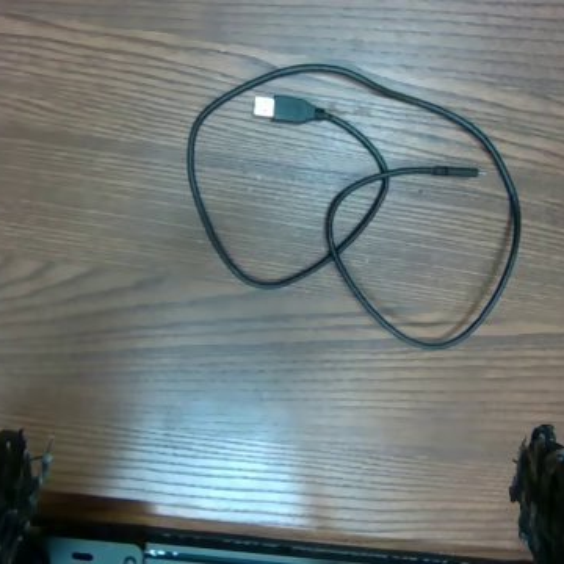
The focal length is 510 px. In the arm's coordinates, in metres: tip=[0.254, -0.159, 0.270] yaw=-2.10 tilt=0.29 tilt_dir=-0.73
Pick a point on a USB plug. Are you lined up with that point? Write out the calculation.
USB plug: at (285, 108)
Where the gripper would land: (258, 264)
Error right in the image ≈ 0.018 m
Error up in the image ≈ 0.108 m
Image right, in the arm's axes = (cos(yaw), sin(yaw)) = (cos(-2.10), sin(-2.10)) = (-0.505, -0.863)
Image up, in the arm's axes = (-sin(yaw), cos(yaw)) = (0.863, -0.505)
Move = error right × image right + error up × image up = 0.018 × (-0.505, -0.863) + 0.108 × (0.863, -0.505) = (0.084, -0.070) m
Goal = tip + move = (0.254, -0.159) + (0.084, -0.070) = (0.338, -0.229) m
Distance to move = √(0.084² + (-0.070)²) = 0.109 m
Lined up (within 0.02 m)? 0.109 ≥ 0.02, so no
